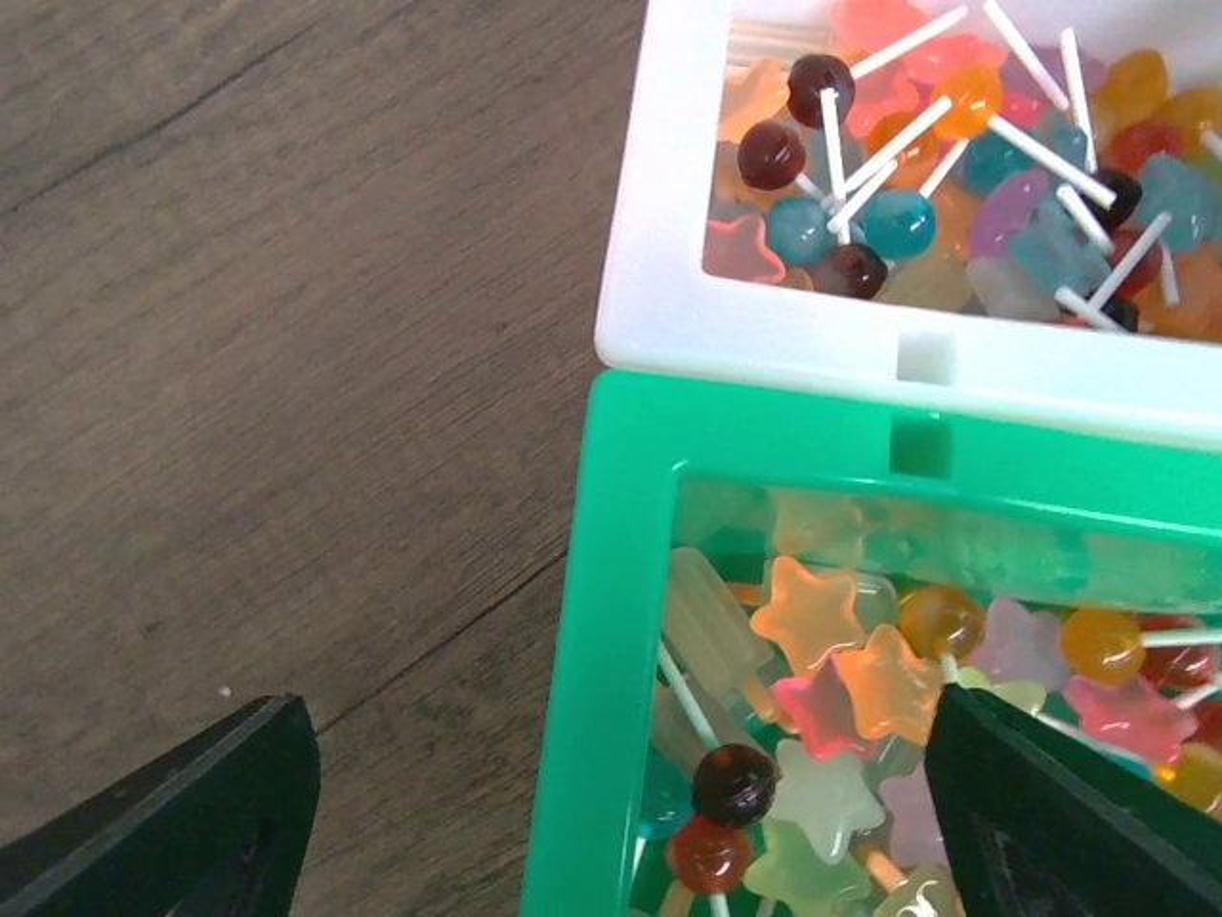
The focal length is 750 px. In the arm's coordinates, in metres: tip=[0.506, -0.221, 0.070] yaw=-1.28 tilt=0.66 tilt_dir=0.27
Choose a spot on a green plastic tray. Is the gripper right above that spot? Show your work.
Green plastic tray: pixel (1051, 516)
Spot straight below the gripper: (623, 737)
Error right in the picture ≈ 0.045 m
Error up in the picture ≈ 0.024 m
Picture right, in the arm's axes = (cos(yaw), sin(yaw)) = (cos(-1.28), sin(-1.28)) = (0.287, -0.958)
Picture up, in the arm's axes = (-sin(yaw), cos(yaw)) = (0.958, 0.287)
Move = error right × picture right + error up × picture up = 0.045 × (0.287, -0.958) + 0.024 × (0.958, 0.287) = (0.036, -0.036) m
Target = tip + move = (0.506, -0.221) + (0.036, -0.036) = (0.542, -0.257) m
Length of the move = √(0.036² + (-0.036)²) = 0.051 m
Lined up (within 0.02 m)? 0.051 ≥ 0.02, so no
